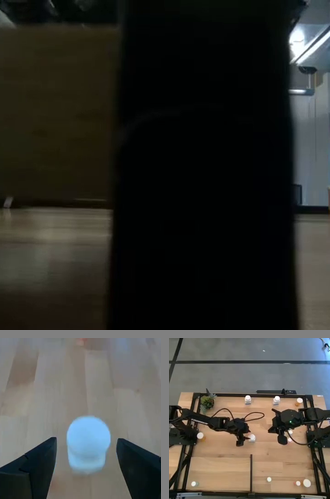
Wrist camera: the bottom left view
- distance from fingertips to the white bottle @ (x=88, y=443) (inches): 0.5
